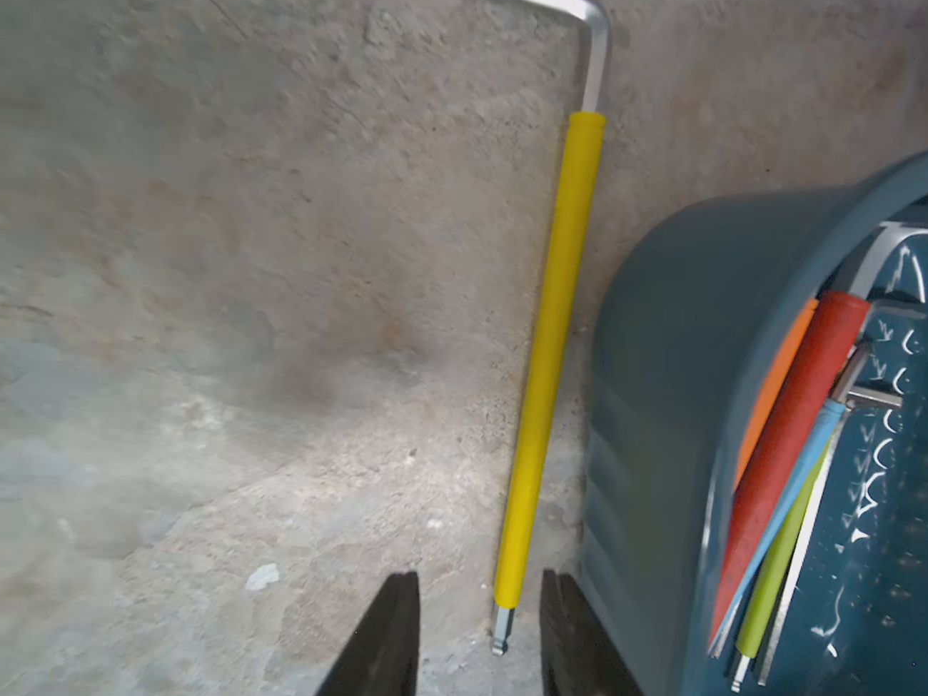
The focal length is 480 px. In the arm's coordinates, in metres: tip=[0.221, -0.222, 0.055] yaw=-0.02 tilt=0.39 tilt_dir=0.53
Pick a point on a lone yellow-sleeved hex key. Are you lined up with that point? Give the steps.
Lone yellow-sleeved hex key: at (547, 351)
Spot straight below the gripper: (437, 452)
Gap right in the picture: about 0.029 m
Gap up in the picture: about 0.028 m
Picture right, in the arm's axes = (cos(yaw), sin(yaw)) = (cos(-0.02), sin(-0.02)) = (1.000, -0.020)
Picture up, in the arm's axes = (-sin(yaw), cos(yaw)) = (0.020, 1.000)
Move = gap right * picture right + gap up * picture up = 0.029 * (1.000, -0.020) + 0.028 * (0.020, 1.000) = (0.030, 0.027) m
Goal = tip + move = (0.221, -0.222) + (0.030, 0.027) = (0.251, -0.195) m
Distance to move = sqrt(0.030^2 + 0.027^2) = 0.040 m
Lined up (within 0.02 m)? 0.040 >= 0.02, so no
